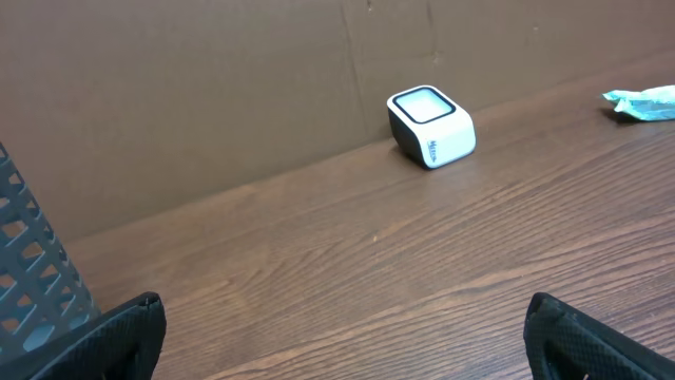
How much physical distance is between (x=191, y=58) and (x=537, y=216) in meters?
0.53

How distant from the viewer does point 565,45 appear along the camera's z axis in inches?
25.28

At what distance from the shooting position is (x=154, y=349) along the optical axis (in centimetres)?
9.0

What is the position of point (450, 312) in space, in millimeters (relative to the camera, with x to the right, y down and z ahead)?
(93, 102, 286)

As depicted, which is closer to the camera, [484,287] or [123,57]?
[484,287]

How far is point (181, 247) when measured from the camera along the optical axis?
0.49m

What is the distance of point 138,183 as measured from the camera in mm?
599

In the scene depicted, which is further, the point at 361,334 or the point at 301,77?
the point at 301,77

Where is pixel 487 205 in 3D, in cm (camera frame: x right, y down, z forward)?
(17.3, 1.7, 39.9)

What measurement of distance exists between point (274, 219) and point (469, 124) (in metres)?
0.31

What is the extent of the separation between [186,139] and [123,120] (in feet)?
0.32

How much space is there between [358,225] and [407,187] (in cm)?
9.9

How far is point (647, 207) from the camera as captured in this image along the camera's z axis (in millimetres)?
333

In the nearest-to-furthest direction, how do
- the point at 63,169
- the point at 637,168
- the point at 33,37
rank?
the point at 637,168
the point at 33,37
the point at 63,169

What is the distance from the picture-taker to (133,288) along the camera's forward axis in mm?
431

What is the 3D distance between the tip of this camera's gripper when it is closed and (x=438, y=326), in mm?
214

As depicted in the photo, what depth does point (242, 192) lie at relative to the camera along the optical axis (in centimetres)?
59.8

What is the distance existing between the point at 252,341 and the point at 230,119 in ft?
1.28

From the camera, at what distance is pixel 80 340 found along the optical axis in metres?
0.07

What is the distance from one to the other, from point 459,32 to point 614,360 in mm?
634

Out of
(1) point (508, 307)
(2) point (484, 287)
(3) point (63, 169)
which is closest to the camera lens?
(1) point (508, 307)

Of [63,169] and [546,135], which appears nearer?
[546,135]

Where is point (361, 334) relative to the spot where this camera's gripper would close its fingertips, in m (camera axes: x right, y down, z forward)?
(0.020, 0.088, 0.195)

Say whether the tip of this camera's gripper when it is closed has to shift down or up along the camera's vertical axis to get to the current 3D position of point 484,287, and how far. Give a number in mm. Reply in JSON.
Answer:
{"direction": "down", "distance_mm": 51}

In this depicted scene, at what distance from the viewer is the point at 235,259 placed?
0.43m

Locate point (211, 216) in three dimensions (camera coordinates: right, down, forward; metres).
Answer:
(-0.205, 0.041, 0.548)

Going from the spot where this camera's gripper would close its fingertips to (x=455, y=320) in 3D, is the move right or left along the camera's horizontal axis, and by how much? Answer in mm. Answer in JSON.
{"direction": "right", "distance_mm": 96}
